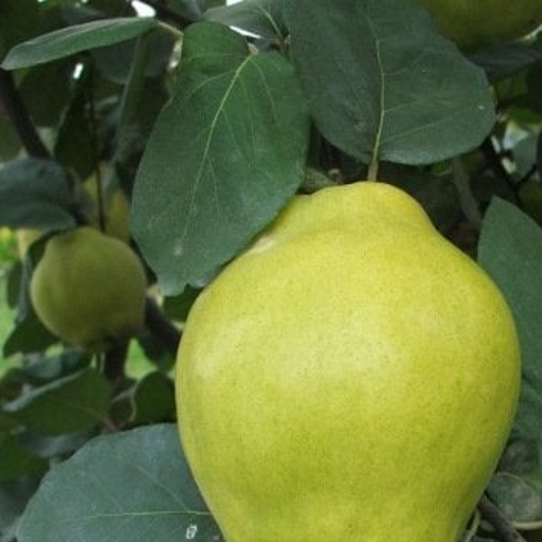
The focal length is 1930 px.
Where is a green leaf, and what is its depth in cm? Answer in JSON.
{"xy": [217, 155], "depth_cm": 50.3}
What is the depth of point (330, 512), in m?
0.452
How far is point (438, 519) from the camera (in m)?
0.466
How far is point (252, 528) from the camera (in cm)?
46.5
